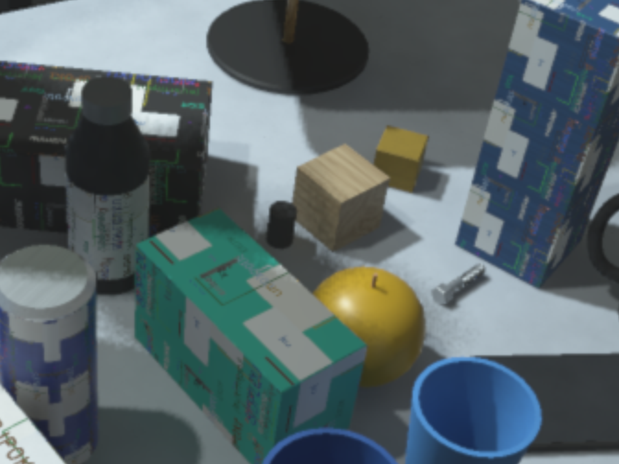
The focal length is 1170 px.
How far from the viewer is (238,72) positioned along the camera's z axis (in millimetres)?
946

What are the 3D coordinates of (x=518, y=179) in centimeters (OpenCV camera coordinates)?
(13.5, -3.4, 77.0)

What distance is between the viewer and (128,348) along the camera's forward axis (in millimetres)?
725

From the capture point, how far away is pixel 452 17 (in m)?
1.058

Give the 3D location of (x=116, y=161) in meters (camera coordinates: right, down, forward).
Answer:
(-0.114, -0.042, 0.689)

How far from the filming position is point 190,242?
68.5cm

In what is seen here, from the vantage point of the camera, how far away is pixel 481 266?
0.805 metres

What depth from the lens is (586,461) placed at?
702mm

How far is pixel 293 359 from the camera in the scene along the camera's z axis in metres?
0.626

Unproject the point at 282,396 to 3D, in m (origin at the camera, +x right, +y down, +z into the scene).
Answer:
(-0.014, 0.086, 0.611)

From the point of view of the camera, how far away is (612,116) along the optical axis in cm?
73.9

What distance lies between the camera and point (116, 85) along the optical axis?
0.686 metres
